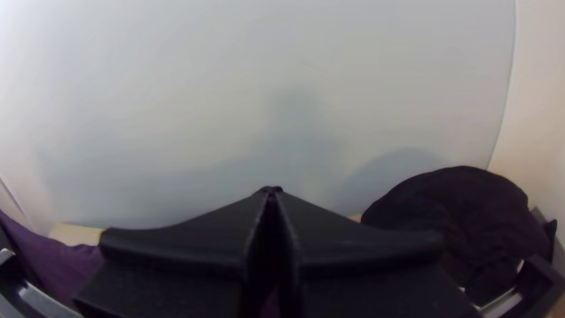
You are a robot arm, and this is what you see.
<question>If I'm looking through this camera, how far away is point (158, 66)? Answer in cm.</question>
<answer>Approximately 34.7 cm.</answer>
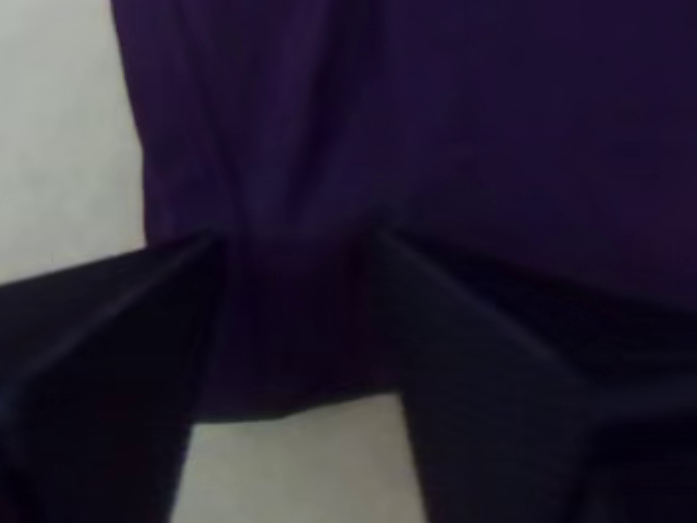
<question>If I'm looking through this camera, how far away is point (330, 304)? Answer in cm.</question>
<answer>Approximately 13.0 cm.</answer>
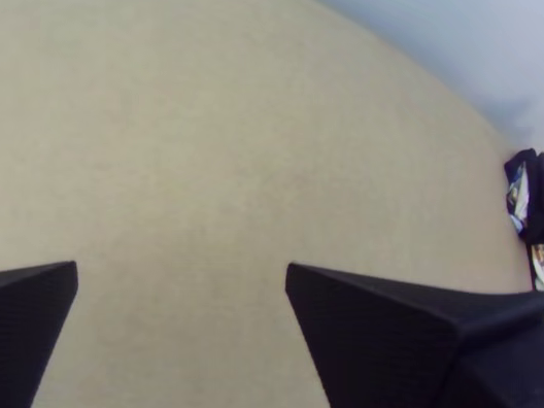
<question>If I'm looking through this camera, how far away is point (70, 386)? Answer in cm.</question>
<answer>Approximately 19.5 cm.</answer>
